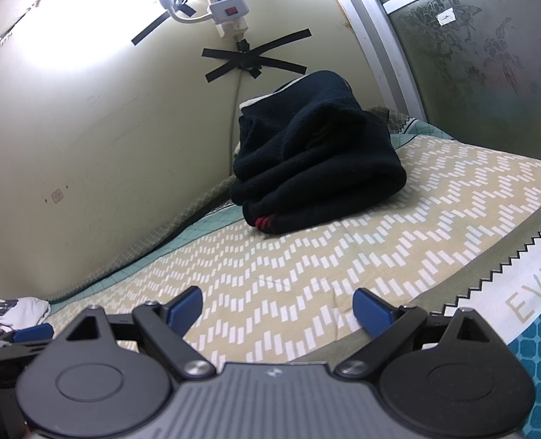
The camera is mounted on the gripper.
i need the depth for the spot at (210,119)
19 inches
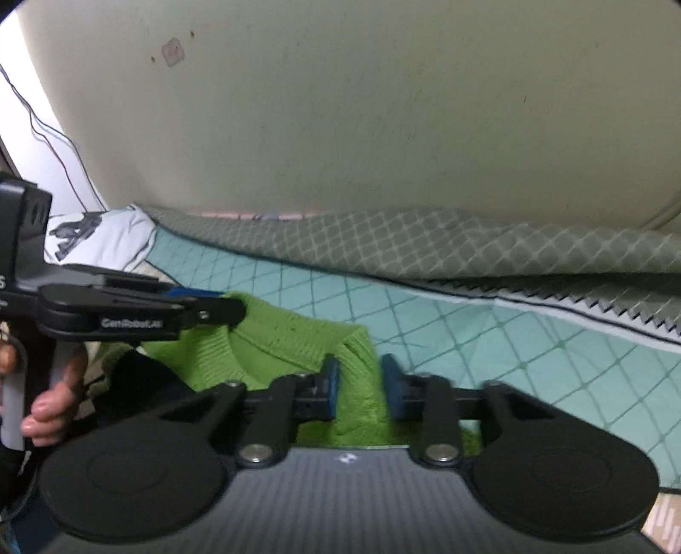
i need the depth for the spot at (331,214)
12 inches
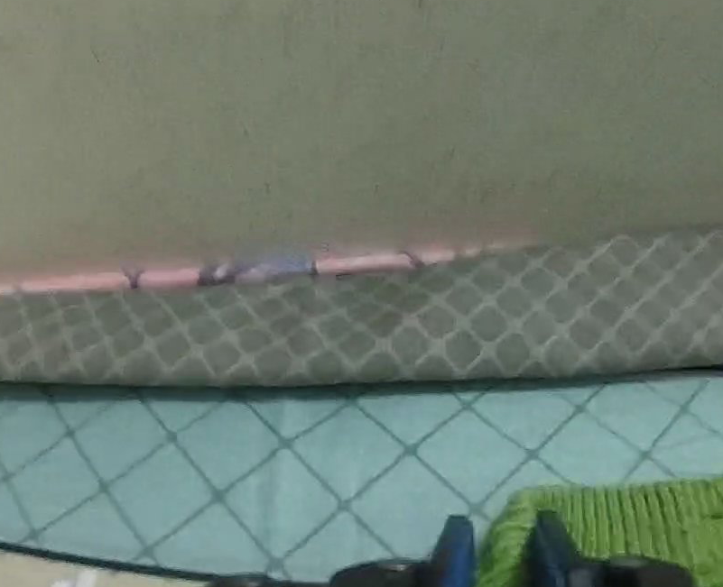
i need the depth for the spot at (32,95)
9 inches
